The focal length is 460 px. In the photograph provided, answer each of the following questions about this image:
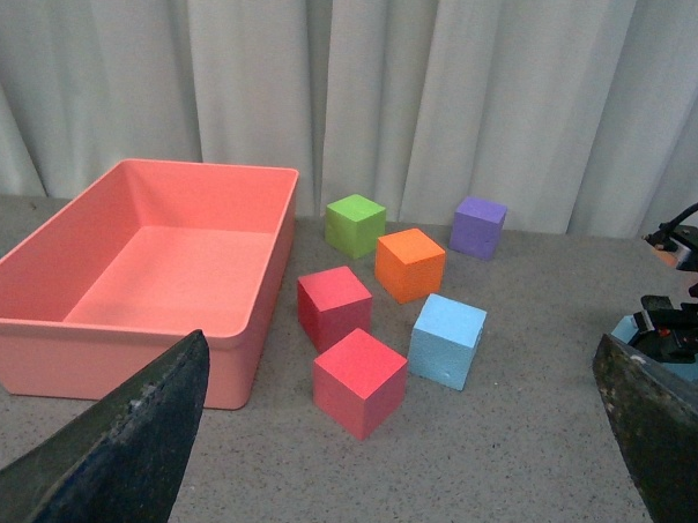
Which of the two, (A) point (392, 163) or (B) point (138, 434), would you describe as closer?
(B) point (138, 434)

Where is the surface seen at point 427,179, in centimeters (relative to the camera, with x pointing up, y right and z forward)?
(12.1, 11.5, 68.0)

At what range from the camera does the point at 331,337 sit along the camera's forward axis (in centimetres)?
47.7

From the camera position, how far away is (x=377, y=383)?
1.242 ft

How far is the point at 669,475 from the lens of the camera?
7.7cm

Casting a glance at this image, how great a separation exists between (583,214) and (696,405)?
729mm

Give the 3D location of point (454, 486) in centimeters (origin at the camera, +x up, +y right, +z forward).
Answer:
(-18.1, 8.5, 36.6)

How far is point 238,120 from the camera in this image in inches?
26.01

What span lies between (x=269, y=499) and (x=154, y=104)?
0.549 m

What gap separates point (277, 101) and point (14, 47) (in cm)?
37.6

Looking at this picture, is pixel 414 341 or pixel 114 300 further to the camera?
pixel 114 300

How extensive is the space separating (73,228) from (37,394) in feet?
0.622

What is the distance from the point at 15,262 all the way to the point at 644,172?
781 millimetres

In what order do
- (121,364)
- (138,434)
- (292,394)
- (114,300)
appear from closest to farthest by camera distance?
(138,434), (121,364), (292,394), (114,300)

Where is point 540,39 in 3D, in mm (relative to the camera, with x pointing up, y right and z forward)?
(280, 242, 576)

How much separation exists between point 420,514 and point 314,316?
204 mm

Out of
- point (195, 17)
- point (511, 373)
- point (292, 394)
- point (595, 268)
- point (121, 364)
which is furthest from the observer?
point (595, 268)

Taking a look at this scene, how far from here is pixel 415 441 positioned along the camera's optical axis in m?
0.399

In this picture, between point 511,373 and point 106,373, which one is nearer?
point 106,373

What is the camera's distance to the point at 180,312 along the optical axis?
52.5 centimetres

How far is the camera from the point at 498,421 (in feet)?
1.380

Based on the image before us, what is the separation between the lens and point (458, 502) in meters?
0.354

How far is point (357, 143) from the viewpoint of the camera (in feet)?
2.144
